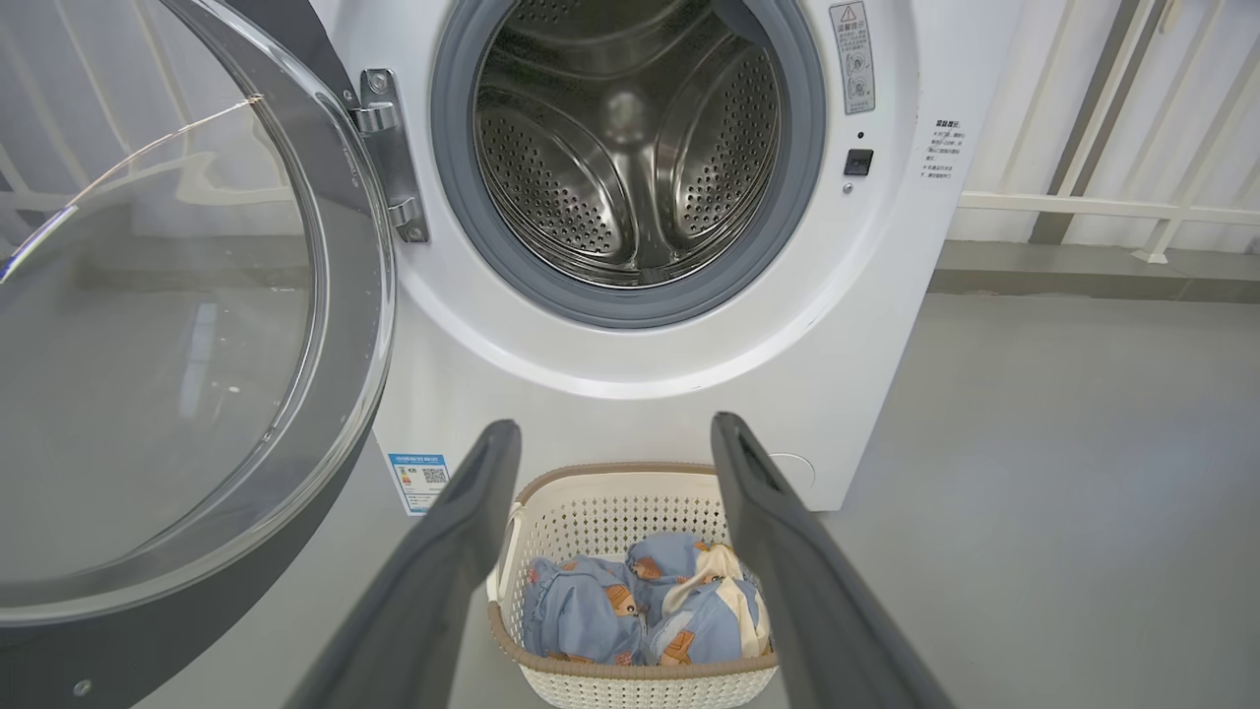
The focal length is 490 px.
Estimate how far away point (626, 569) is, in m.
0.549
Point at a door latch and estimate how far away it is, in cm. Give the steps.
Location: (378, 119)
Endpoints: (368, 70), (405, 241)
Apparent span = √((405 − 368)² + (241 − 70)²) = 175 px
Physical span ≈ 13.4 cm
Depth = focal length × physical span / apparent span = 490 × 13.4 / 175 = 37.5 cm
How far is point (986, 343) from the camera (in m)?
1.063
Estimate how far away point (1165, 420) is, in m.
0.831
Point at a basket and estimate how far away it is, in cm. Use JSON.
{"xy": [588, 508], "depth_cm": 55.8}
